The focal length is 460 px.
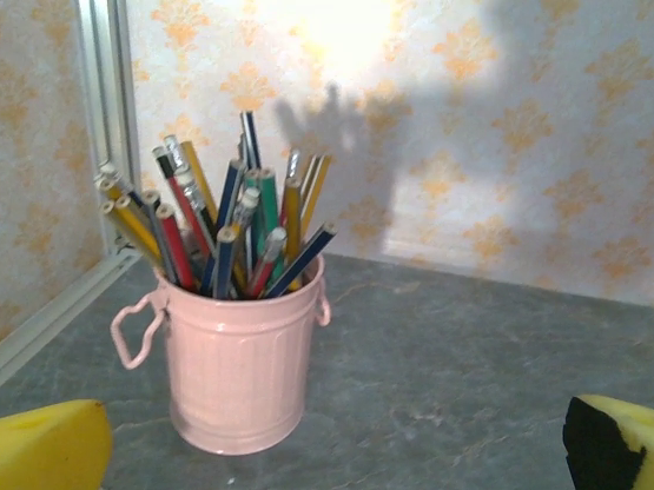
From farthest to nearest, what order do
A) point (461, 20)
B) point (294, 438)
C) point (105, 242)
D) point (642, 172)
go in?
point (105, 242) > point (642, 172) > point (461, 20) > point (294, 438)

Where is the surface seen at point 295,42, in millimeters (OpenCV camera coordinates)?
(-31, -200, 459)

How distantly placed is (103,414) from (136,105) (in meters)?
0.488

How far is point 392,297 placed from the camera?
460mm

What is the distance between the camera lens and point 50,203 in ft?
1.459

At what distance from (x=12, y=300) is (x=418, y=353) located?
0.362m

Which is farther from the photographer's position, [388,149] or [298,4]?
[388,149]

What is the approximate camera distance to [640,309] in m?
0.485

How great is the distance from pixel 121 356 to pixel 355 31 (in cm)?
35.8

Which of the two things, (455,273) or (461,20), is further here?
(455,273)

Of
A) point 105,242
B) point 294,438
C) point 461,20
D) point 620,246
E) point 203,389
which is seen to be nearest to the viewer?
point 203,389

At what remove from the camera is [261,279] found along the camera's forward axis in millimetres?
226

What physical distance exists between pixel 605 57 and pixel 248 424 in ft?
1.439

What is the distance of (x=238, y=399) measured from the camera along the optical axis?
263 mm

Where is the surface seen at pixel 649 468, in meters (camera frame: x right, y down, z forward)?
(0.049, 0.034, 0.069)

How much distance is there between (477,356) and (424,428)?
101 mm

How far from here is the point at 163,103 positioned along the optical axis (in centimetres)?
50.8

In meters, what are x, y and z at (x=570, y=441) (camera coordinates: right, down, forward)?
(0.049, 0.039, 0.091)

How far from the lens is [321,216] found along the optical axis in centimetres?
53.8

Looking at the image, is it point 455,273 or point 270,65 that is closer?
point 270,65

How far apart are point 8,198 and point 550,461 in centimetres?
46.6

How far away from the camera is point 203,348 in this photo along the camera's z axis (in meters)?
0.245

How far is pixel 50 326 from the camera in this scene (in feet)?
1.235
